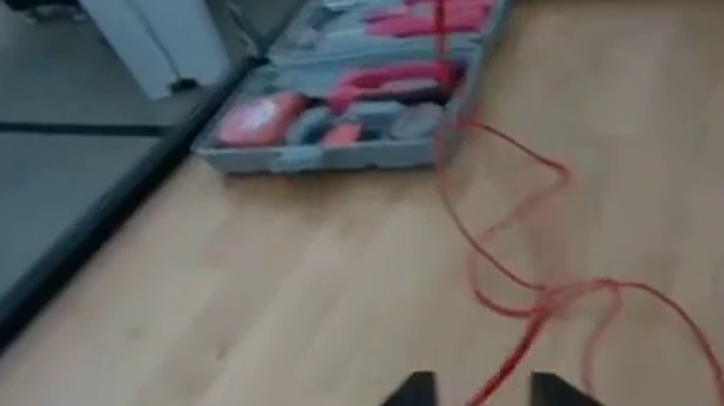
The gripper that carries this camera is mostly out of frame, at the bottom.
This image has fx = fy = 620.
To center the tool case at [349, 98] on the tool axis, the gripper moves 70 mm left and 36 mm up.
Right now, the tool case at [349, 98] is 396 mm from the gripper tips.
